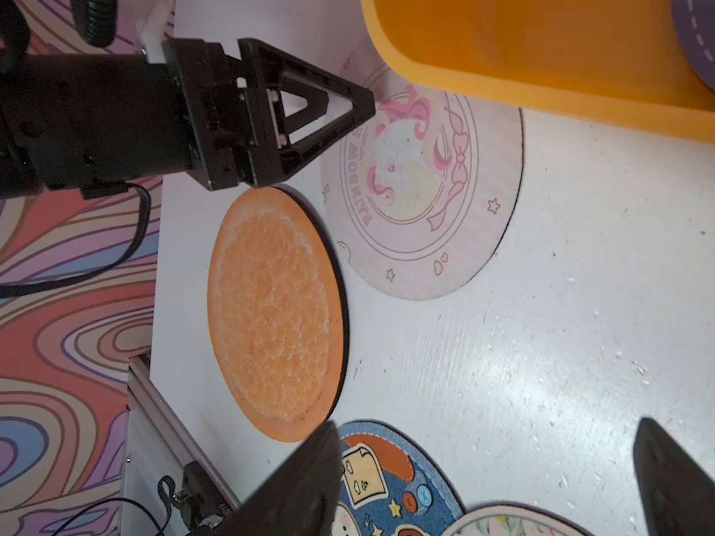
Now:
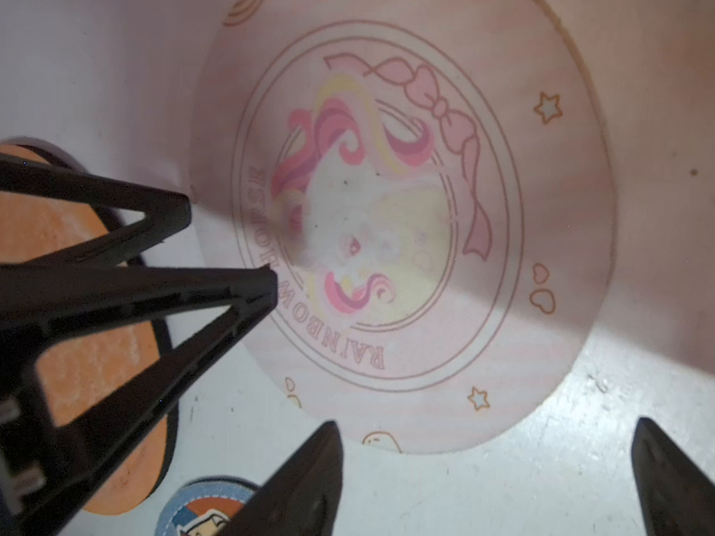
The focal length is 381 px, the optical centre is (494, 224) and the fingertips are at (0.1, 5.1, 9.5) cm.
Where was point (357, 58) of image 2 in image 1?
[446, 98]
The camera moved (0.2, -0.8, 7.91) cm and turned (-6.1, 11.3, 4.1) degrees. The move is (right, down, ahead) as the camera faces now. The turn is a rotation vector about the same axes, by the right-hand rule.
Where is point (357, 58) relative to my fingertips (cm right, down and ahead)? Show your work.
In image 1: (446, 98)
Lens distortion: small
Without the rotation = (446, 98) rotated by (6.1, -11.3, -4.1) degrees = (351, 50)
Parallax in y = 50 - 58 = -8 px, too small to triangulate
Estimated depth ≈ 13.8 cm
Right of the camera ≈ -4.9 cm
Down from the camera ≈ -5.6 cm
Offset = (right, down, depth) - fingertips = (-4.9, -5.6, 13.8) - (0.1, 5.1, 9.5) = (-5.0, -10.7, 4.3) cm
If I closed now, would that point be between the fingertips? no
